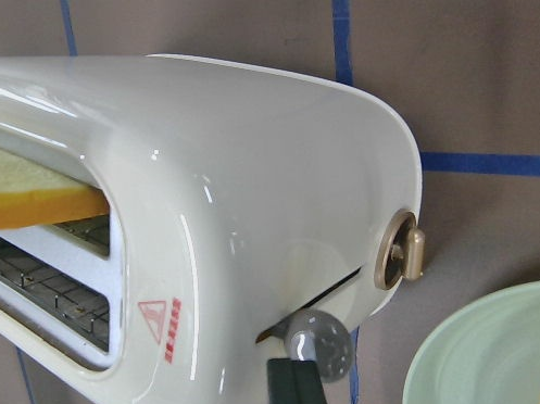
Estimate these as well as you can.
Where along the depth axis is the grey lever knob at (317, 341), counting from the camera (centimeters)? 15.4 cm.
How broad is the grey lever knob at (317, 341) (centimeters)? 1.5 cm.
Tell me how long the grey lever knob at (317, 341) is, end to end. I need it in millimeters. 24 mm.
